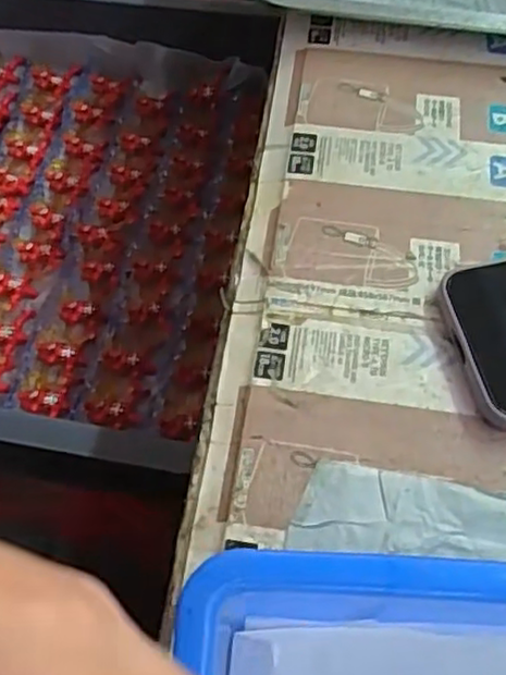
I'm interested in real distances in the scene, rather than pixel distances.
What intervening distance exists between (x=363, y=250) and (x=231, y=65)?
0.386 m

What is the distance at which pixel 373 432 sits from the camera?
304mm

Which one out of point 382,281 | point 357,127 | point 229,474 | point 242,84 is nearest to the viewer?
point 229,474

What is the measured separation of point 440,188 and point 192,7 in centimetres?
38.1

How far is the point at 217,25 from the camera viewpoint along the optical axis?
634mm

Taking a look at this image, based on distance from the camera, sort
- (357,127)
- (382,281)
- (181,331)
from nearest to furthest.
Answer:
(382,281) → (357,127) → (181,331)

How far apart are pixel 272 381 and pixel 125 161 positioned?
1.372 ft

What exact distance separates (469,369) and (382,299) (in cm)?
5.1

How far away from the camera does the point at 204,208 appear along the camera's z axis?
0.618 m

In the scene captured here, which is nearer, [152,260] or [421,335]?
[421,335]

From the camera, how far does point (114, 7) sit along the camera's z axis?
640 millimetres

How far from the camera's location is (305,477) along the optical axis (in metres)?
0.295

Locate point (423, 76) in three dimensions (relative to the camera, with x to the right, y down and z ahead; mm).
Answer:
(95, -145, 393)

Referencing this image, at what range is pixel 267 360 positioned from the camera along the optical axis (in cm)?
31.9

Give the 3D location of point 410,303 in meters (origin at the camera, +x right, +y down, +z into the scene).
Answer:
(0.072, -0.016, 0.329)

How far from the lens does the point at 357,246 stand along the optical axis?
34.4cm

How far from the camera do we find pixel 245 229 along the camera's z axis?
1.189 ft

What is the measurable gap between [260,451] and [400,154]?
17.4cm

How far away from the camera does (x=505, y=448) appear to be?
0.985ft

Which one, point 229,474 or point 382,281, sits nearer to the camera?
point 229,474

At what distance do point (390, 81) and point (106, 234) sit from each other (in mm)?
302

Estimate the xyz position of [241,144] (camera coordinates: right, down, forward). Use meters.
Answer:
(-0.011, -0.174, 0.636)

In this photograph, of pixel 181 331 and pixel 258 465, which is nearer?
pixel 258 465
